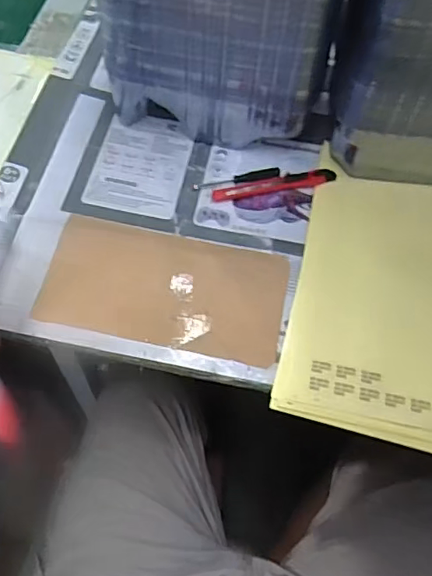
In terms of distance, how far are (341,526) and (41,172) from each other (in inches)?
19.36

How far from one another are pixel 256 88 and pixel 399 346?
0.843ft

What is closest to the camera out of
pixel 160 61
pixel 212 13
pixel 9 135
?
pixel 212 13

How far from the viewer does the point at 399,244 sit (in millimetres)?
498

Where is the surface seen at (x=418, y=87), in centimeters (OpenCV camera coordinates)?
(16.2, -16.1, 44.3)

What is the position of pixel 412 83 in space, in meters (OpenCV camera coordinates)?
(0.157, -0.163, 0.441)

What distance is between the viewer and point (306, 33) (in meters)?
0.434

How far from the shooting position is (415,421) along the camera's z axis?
1.354 ft

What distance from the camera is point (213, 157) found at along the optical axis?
1.797ft

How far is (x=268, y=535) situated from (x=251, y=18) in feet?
2.983

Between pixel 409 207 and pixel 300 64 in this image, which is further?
pixel 409 207

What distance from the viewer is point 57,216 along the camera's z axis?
1.602 ft

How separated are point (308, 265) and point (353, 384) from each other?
0.117m

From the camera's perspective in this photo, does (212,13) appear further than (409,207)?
No

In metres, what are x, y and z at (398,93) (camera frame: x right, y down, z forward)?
(0.149, -0.160, 0.451)

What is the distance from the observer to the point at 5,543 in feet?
2.754

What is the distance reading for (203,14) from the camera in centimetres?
43.2

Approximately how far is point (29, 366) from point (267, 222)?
0.549 metres

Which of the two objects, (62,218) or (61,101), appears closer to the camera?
(62,218)

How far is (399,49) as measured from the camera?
0.424 m

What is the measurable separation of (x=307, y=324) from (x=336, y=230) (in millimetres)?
103

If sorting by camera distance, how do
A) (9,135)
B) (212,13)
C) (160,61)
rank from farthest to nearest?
(9,135) > (160,61) > (212,13)

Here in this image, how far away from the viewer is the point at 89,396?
2.188 ft
